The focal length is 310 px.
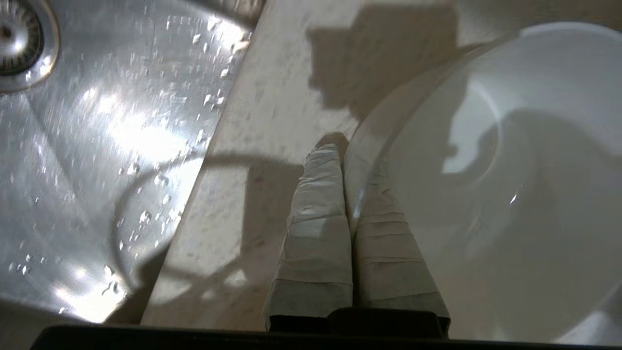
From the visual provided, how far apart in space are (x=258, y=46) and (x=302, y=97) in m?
0.031

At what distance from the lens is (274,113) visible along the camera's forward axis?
154 millimetres

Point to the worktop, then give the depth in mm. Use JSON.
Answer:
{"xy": [272, 112], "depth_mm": 154}

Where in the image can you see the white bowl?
(510, 194)

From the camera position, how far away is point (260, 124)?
0.506ft

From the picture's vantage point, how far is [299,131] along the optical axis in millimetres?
157

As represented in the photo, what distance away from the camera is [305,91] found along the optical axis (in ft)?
0.503

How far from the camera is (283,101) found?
15.3 centimetres

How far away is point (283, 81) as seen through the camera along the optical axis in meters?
0.151

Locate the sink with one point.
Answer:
(96, 145)

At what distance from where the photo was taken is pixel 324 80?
154 millimetres

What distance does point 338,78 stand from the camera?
154mm

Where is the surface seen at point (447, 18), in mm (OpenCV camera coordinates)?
(66, -77, 152)

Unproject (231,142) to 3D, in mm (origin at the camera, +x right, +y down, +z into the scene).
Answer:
(-40, -17, 155)

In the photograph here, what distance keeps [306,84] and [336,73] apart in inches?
0.61

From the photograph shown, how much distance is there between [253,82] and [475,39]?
11.2cm
